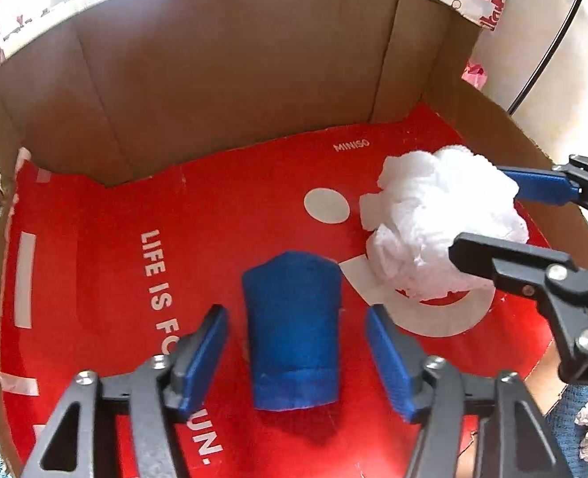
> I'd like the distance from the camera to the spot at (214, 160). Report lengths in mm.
201
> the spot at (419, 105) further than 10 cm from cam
yep
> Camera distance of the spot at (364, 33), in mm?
153
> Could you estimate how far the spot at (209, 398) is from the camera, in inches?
4.6
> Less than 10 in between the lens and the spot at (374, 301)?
yep
